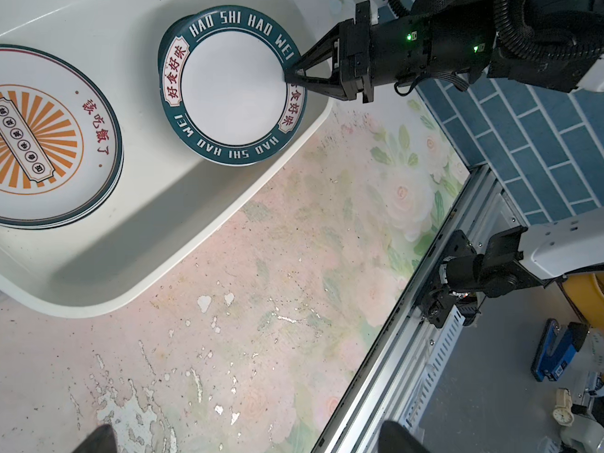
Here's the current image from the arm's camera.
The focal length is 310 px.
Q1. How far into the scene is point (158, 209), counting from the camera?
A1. 0.368 meters

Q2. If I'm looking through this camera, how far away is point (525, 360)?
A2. 0.739 meters

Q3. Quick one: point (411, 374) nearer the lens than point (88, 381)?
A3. nope

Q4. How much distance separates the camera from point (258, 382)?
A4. 0.395 meters

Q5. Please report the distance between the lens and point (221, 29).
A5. 0.400 meters

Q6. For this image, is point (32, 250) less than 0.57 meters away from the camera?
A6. yep

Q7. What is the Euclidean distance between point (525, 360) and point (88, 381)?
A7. 0.838 meters

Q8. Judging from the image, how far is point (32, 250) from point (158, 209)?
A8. 0.140 meters

